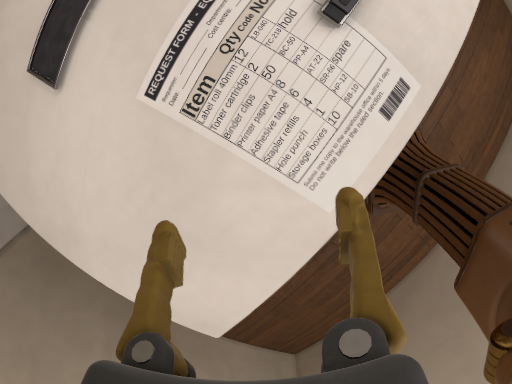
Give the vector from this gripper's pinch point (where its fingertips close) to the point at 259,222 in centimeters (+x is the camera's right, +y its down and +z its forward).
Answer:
(0.7, 3.6, 26.1)

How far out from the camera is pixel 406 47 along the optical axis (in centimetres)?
25.0

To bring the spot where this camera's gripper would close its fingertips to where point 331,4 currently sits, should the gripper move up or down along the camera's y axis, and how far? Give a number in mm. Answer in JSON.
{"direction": "up", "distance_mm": 288}

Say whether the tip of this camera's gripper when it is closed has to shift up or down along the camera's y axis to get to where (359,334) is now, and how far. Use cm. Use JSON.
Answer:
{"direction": "down", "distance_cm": 1.8}

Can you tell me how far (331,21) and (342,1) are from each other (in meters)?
0.039

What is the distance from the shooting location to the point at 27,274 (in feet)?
3.393

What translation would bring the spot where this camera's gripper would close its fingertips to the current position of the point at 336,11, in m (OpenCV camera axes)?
(0.115, -0.278, 0.084)

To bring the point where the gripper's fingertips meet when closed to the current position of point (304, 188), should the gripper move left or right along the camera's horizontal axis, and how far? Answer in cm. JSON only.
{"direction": "right", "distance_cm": 8.3}

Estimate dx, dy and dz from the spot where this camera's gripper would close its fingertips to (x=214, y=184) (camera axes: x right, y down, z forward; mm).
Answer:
(-71, -33, 231)

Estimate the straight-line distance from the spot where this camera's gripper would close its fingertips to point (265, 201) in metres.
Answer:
0.243

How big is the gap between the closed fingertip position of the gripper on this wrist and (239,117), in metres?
0.227

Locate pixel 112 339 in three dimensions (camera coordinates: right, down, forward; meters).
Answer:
(-1.194, 1.227, 1.220)

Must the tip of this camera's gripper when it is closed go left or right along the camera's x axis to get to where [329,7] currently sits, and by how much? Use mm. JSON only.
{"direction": "right", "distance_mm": 105}

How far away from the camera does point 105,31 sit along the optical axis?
0.243 m

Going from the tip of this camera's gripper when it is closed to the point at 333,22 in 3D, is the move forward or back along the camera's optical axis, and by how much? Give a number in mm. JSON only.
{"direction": "forward", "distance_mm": 104}

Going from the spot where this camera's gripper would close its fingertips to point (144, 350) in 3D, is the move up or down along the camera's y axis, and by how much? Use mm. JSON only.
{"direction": "down", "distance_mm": 31}

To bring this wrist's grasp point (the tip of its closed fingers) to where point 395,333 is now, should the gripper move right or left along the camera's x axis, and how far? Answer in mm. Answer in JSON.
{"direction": "right", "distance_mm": 39}

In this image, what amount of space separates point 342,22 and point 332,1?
3.6cm

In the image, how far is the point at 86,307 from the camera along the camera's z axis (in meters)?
1.279

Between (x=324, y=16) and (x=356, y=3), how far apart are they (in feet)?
0.184
